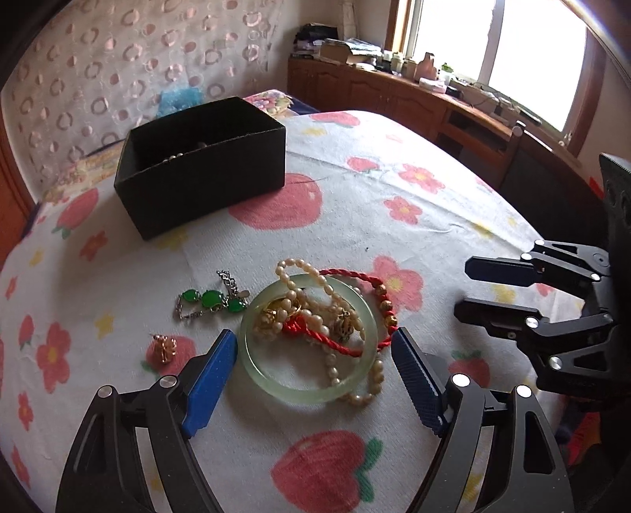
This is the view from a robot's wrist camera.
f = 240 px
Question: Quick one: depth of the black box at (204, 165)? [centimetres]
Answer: Maybe 14.1 centimetres.

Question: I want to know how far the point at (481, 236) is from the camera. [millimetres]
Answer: I'd say 191 millimetres.

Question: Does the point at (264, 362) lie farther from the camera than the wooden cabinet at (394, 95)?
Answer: Nope.

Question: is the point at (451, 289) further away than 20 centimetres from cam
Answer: Nope.

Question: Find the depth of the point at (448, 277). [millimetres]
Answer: Around 158 millimetres.

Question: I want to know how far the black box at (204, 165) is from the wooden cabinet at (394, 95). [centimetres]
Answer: About 141.6 centimetres apart.

